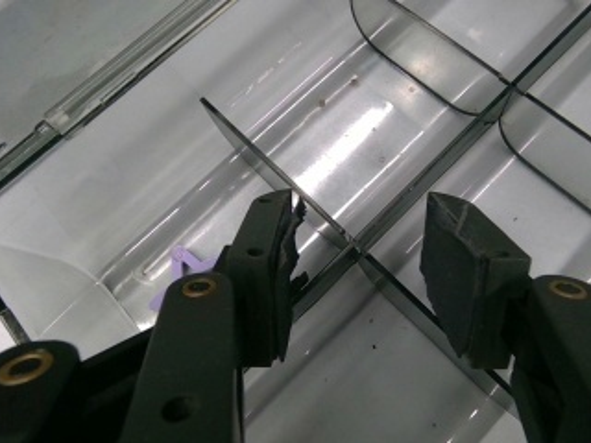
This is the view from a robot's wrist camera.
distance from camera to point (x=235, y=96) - 14.3cm
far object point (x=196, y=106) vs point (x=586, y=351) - point (x=196, y=106)
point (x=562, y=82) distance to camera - 12.3cm
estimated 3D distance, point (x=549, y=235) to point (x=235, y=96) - 11.1cm
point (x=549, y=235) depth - 11.0cm
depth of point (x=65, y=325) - 11.9cm
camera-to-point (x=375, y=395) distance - 10.6cm
